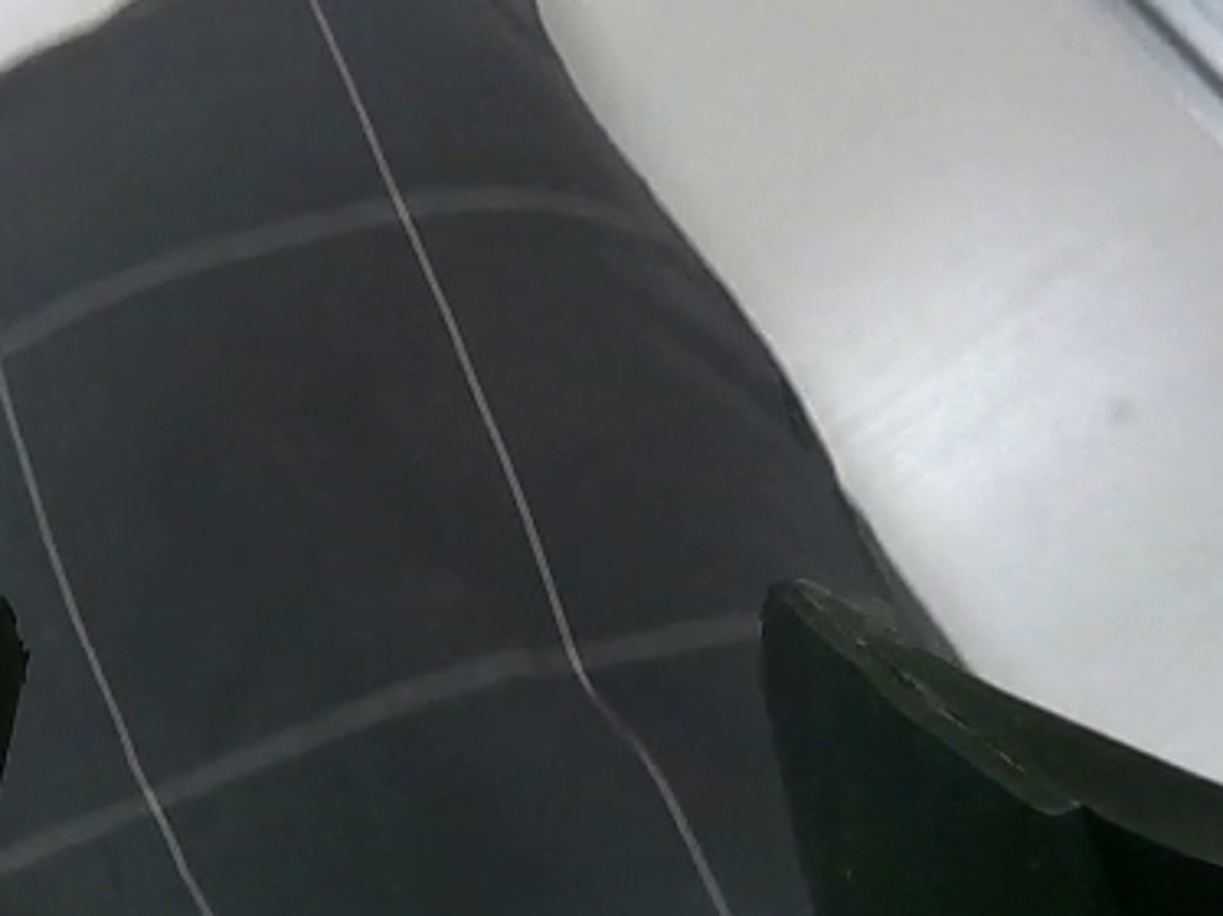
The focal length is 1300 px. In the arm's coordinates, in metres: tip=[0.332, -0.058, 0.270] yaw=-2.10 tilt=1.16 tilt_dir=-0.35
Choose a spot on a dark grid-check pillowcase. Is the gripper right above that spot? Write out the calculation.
Dark grid-check pillowcase: at (269, 338)
Spot straight below the gripper: (601, 672)
Error right in the picture ≈ -0.059 m
Error up in the picture ≈ 0.065 m
Picture right, in the arm's axes = (cos(yaw), sin(yaw)) = (cos(-2.10), sin(-2.10)) = (-0.505, -0.863)
Picture up, in the arm's axes = (-sin(yaw), cos(yaw)) = (0.863, -0.505)
Move = error right × picture right + error up × picture up = -0.059 × (-0.505, -0.863) + 0.065 × (0.863, -0.505) = (0.086, 0.018) m
Target = tip + move = (0.332, -0.058) + (0.086, 0.018) = (0.418, -0.040) m
Length of the move = √(0.086² + 0.018²) = 0.088 m
Lined up (within 0.02 m)? 0.088 ≥ 0.02, so no
